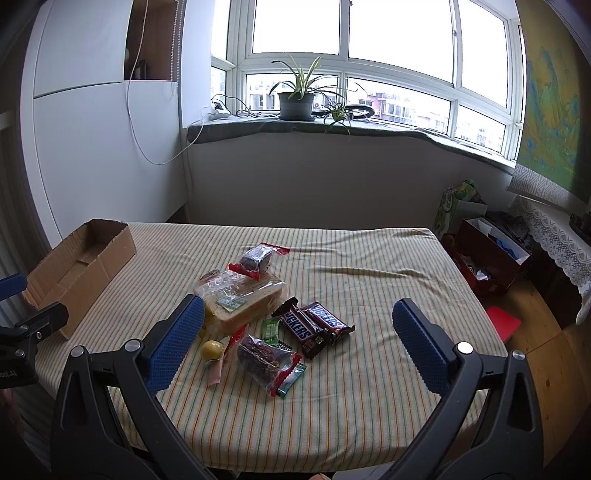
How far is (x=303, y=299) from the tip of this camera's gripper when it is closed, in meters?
0.202

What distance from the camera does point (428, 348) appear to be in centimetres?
6.8

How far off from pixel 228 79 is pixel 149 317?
1.524m

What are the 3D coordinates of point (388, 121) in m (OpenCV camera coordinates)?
(0.662, -0.806, 1.402)

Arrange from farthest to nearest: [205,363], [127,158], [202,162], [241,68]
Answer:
[241,68] > [202,162] > [127,158] > [205,363]

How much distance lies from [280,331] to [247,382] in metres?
0.081

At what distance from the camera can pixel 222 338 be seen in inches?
10.04

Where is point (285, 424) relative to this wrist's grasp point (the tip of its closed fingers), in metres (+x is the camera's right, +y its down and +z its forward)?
(-0.012, 0.154, 0.038)

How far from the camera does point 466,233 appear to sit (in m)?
0.688

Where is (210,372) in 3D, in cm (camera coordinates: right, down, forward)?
(-9.7, 15.6, 20.8)

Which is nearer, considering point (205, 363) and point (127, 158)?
point (205, 363)

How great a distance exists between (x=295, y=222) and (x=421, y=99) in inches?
53.52

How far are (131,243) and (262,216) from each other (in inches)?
23.57

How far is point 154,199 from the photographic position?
677 mm

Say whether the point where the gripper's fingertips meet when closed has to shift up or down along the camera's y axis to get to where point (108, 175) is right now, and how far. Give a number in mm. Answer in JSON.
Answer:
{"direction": "up", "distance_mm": 191}

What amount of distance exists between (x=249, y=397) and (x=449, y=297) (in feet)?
1.089

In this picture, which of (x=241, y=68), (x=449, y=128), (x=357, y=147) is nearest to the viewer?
(x=357, y=147)

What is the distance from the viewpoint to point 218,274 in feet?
1.020

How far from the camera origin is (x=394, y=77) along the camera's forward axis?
1194 millimetres

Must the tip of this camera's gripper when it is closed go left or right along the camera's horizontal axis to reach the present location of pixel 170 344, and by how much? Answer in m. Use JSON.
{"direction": "left", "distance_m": 0.051}

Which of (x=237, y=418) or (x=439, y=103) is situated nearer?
(x=237, y=418)

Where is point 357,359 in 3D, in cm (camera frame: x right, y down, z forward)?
(7.2, 15.0, 23.4)

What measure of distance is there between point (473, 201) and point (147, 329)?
1108 millimetres

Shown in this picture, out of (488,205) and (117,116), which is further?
(488,205)

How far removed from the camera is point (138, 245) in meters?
0.408

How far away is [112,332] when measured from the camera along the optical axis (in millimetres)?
224

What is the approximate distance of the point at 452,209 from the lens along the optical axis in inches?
30.64
